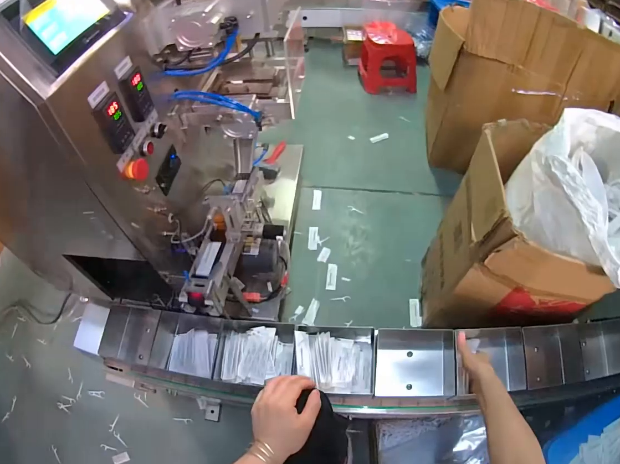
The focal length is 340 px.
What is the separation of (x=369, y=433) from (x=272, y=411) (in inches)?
17.94

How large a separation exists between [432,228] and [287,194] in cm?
54.0

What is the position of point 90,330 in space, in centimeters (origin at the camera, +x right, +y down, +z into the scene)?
(-52.5, 23.5, 67.2)

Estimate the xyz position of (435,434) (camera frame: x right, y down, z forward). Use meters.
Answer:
(0.325, 0.518, 0.719)

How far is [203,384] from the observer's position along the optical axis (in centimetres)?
66.1

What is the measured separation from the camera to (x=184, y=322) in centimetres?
75.0

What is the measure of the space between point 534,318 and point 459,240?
0.269 m

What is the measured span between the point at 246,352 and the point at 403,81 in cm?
158.8

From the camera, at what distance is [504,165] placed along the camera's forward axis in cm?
70.4

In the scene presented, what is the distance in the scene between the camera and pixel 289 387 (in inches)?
17.06

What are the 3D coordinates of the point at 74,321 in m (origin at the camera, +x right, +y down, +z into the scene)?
(-0.843, 0.318, 0.978)

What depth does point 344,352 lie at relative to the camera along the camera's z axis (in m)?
0.605

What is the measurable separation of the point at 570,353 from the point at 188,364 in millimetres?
883

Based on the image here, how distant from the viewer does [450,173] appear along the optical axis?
134.7 centimetres

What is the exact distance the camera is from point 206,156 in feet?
2.875

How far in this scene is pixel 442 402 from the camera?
1.942 ft

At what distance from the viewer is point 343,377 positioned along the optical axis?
23.20 inches
